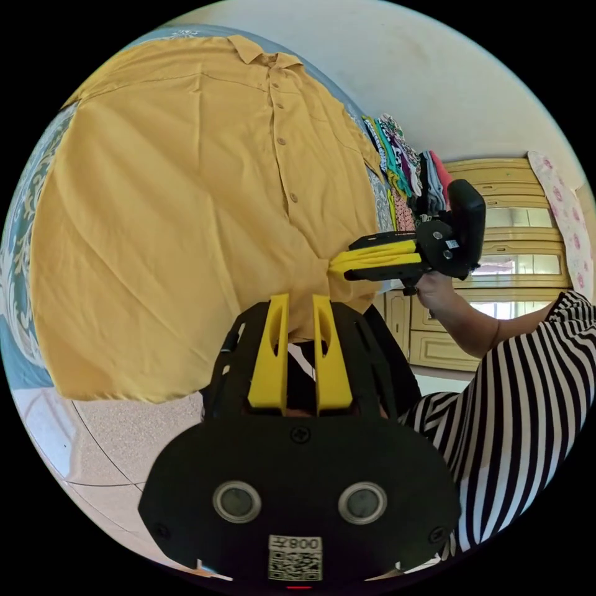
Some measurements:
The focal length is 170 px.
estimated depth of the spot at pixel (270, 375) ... 0.072m
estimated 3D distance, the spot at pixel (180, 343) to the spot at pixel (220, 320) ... 0.046m
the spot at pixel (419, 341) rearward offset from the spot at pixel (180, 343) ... 1.430m
